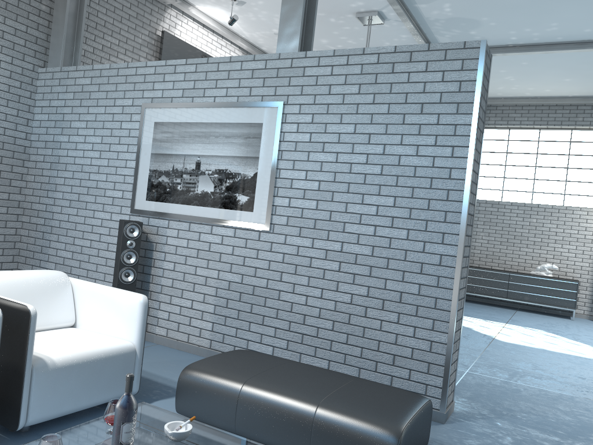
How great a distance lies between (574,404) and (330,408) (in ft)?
8.69

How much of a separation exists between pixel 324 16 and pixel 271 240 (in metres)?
4.23

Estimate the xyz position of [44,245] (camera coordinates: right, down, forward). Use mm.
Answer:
(-2571, 240, 5247)

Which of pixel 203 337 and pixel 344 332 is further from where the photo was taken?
pixel 203 337

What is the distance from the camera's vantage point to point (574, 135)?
9.71 metres

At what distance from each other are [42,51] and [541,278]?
8490 mm

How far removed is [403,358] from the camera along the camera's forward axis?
347 cm

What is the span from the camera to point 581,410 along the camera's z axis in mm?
3929

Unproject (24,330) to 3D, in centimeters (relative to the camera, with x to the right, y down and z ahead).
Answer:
(-130, 52, 245)

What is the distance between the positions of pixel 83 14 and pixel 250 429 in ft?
15.8

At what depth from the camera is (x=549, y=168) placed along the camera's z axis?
988cm

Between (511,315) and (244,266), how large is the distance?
624cm

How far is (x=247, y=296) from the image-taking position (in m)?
4.08

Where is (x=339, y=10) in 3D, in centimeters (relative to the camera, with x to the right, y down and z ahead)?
(57, -278, 673)

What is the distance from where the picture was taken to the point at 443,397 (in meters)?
3.33

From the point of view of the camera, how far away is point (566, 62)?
25.3 feet

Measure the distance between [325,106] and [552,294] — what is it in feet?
23.5

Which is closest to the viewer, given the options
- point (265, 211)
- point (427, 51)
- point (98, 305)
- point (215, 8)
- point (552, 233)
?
point (98, 305)

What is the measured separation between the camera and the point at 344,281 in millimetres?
3699

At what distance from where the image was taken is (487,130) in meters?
10.4

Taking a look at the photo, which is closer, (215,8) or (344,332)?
(344,332)

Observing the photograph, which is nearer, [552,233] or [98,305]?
[98,305]

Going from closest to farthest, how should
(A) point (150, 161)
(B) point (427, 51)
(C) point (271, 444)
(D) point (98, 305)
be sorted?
(C) point (271, 444) < (D) point (98, 305) < (B) point (427, 51) < (A) point (150, 161)
